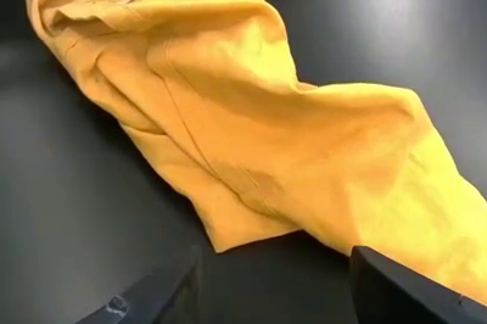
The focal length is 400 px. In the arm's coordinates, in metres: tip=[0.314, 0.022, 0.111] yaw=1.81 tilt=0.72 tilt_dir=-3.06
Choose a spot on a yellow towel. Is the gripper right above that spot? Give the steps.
Yellow towel: pixel (285, 141)
Where the gripper would land: (237, 310)
Gap right in the picture: about 0.023 m
Gap up in the picture: about 0.088 m
Picture right, in the arm's axes = (cos(yaw), sin(yaw)) = (cos(1.81), sin(1.81)) = (-0.237, 0.972)
Picture up, in the arm's axes = (-sin(yaw), cos(yaw)) = (-0.972, -0.237)
Move = gap right * picture right + gap up * picture up = 0.023 * (-0.237, 0.972) + 0.088 * (-0.972, -0.237) = (-0.091, 0.002) m
Target = tip + move = (0.314, 0.022) + (-0.091, 0.002) = (0.223, 0.024) m
Distance to move = sqrt((-0.091)^2 + 0.002^2) = 0.091 m
Lined up (within 0.02 m)? 0.091 >= 0.02, so no
